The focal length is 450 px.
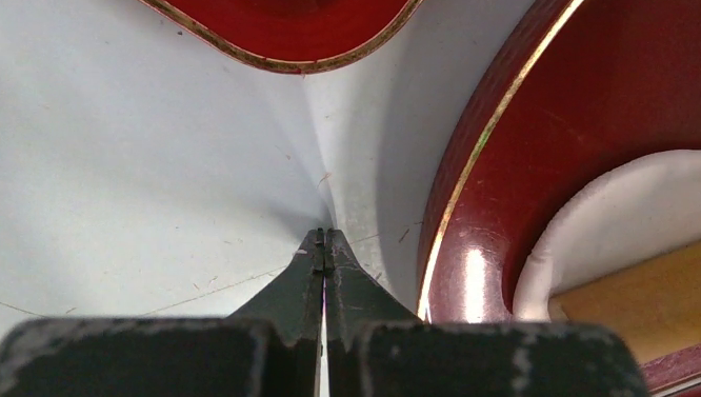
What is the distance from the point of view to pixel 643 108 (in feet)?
0.47

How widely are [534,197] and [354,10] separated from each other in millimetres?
89

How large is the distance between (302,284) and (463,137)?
7.0 cm

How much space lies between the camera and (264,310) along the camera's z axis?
82 millimetres

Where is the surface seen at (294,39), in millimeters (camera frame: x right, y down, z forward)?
(-13, -37, 103)

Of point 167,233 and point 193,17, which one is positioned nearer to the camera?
point 193,17

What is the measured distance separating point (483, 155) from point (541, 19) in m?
0.04

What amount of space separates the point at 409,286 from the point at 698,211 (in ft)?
0.35

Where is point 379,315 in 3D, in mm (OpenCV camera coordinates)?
(5, 21, 81)

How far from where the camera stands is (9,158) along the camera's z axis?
0.380 ft

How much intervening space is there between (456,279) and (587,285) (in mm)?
52

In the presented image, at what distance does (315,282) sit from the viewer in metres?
0.10

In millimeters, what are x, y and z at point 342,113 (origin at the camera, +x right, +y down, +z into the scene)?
(-2, -25, 129)

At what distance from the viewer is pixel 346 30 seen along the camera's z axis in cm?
10.4

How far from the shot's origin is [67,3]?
0.10 meters

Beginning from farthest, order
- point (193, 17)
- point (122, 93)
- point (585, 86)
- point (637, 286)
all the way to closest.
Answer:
point (637, 286), point (585, 86), point (122, 93), point (193, 17)

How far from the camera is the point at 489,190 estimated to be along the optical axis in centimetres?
14.8

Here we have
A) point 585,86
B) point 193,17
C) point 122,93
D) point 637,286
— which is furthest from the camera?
point 637,286

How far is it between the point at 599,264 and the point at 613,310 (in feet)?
0.05

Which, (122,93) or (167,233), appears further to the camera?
(167,233)

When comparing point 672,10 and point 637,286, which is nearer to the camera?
point 672,10

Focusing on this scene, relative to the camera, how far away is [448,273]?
0.16 metres

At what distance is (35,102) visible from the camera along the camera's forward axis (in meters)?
0.11
